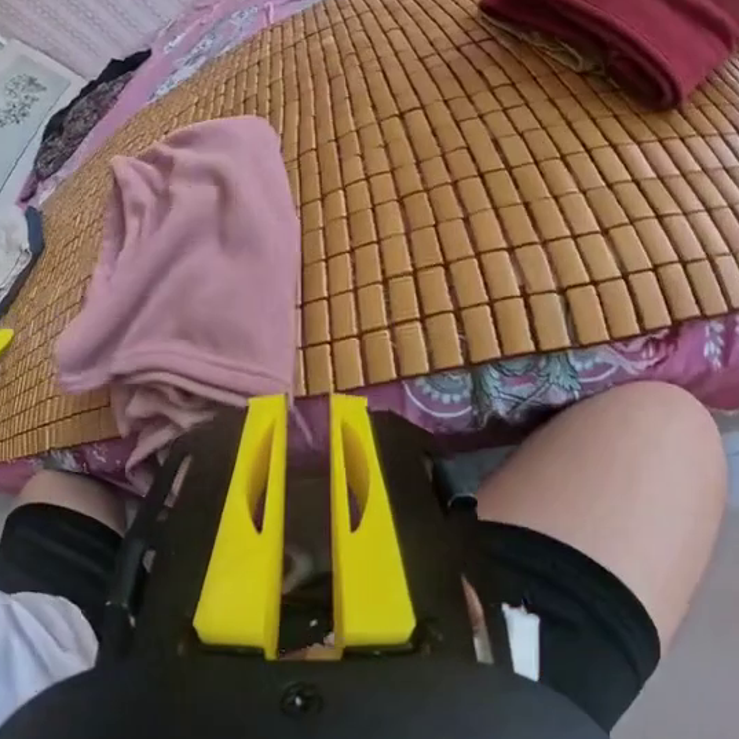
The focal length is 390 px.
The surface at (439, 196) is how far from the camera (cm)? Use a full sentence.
The surface at (439, 196) appears at a camera distance of 34.2 cm.
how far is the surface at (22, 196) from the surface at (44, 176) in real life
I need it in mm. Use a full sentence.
The distance separating the surface at (44, 176) and the surface at (22, 196) is roughly 214 mm.
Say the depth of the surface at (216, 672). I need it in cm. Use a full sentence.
From the viewpoint of this photo, the surface at (216, 672) is 4.2 cm away.
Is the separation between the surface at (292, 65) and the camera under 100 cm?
Yes
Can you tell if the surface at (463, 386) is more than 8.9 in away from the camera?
Yes
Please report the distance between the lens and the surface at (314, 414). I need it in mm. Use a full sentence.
In this image, the depth of the surface at (314, 414) is roughly 334 mm.
